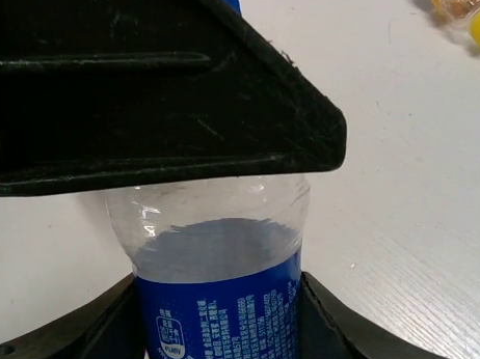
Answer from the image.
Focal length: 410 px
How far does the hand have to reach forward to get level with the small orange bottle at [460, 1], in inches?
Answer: 13.5 inches
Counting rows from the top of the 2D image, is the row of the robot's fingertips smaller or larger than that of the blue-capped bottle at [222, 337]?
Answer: smaller
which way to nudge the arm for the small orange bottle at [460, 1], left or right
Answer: right
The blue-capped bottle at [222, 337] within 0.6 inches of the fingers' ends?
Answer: no
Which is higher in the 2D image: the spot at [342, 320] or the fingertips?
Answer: the fingertips
